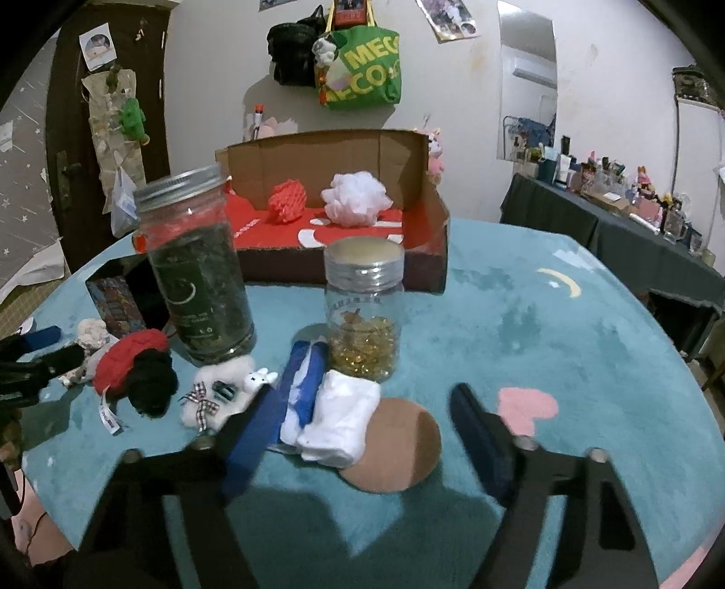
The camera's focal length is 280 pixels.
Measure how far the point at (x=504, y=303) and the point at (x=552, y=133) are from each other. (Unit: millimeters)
1276 millimeters

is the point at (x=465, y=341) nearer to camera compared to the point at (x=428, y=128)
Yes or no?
Yes

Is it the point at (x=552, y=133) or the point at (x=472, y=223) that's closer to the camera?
The point at (x=472, y=223)

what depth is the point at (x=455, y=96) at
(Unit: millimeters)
866 millimeters

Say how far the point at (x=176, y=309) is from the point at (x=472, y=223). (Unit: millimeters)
430 millimeters

